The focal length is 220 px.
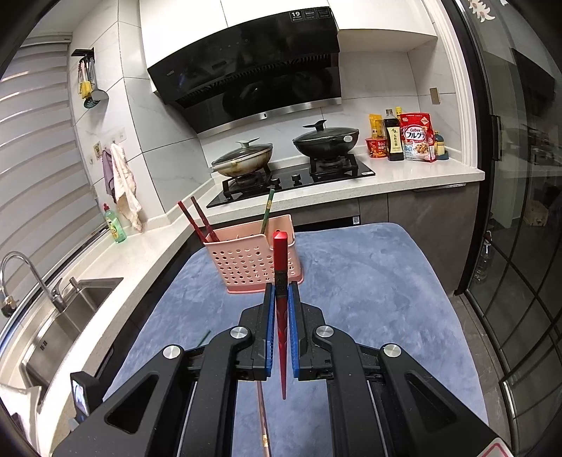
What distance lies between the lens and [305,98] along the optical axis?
1017 mm

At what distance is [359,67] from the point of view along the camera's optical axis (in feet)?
3.089

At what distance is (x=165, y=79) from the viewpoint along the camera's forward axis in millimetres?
738

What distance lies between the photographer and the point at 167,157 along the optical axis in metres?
0.920

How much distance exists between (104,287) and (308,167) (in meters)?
1.106

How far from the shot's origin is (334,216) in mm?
826

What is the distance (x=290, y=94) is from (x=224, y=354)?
1227mm

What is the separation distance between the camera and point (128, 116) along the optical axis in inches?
25.94

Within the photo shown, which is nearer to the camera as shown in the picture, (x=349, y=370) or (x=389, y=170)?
(x=349, y=370)

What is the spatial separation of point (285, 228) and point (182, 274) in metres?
0.380

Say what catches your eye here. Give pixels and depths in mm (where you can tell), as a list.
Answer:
- basket (242, 264): 451 mm
- sink (70, 316)
- glass door (520, 246)
- stove (295, 179): 907 mm
- red chopstick (280, 260): 100 mm

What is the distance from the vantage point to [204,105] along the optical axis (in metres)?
0.999

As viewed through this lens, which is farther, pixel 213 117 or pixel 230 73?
pixel 213 117

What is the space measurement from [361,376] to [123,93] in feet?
3.678

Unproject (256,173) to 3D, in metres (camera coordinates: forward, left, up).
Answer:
(1.085, 0.135, 0.325)

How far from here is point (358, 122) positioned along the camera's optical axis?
1.126m

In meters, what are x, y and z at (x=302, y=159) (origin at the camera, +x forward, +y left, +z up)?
(1.252, -0.120, 0.462)

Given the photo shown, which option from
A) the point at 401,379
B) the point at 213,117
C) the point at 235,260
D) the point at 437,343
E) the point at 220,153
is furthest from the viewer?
the point at 220,153
